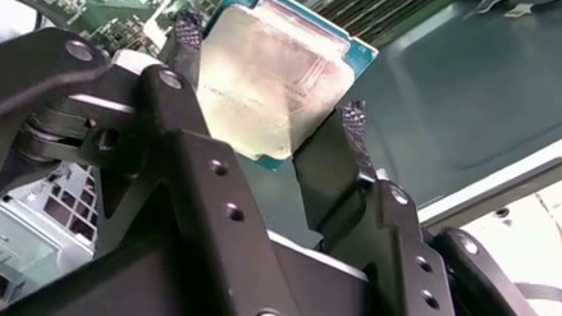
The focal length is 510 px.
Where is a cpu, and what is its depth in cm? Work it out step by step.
Pixel: (281, 72)
Edge pixels: (204, 40), (328, 112)
Apparent span = sqrt((328 - 204)**2 + (112 - 40)**2) = 143 px
Actual span ~ 4.1 cm
Distance = focal length * actual span / apparent span = 510 * 4.1 / 143 = 14.6 cm
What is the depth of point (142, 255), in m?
0.073
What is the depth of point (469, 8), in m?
0.307
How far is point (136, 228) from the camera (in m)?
0.096
